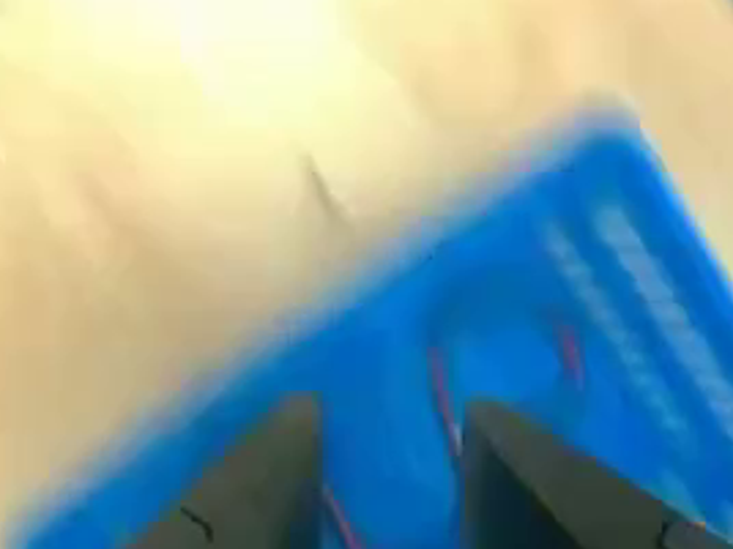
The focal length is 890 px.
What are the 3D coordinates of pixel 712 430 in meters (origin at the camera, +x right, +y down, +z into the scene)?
(0.086, 0.039, 0.225)

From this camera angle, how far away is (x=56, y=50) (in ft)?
0.708

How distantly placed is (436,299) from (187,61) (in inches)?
3.50

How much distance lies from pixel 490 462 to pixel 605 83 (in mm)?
182

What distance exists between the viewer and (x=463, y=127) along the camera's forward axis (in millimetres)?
240

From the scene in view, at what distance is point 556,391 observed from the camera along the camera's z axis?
0.802 feet

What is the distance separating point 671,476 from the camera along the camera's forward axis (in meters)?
0.245

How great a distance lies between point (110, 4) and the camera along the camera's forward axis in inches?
8.60

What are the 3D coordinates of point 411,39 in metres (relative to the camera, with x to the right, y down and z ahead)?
(0.012, -0.062, 0.236)

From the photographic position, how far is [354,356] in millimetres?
232

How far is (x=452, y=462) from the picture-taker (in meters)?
0.239

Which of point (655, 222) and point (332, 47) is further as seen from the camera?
point (332, 47)

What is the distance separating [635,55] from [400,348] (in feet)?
0.346

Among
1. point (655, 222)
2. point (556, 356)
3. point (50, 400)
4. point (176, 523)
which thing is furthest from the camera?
point (556, 356)

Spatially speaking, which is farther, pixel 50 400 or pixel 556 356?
pixel 556 356

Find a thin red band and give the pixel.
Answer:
[490, 378]

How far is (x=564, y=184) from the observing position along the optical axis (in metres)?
0.196

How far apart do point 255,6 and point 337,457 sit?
0.390 ft
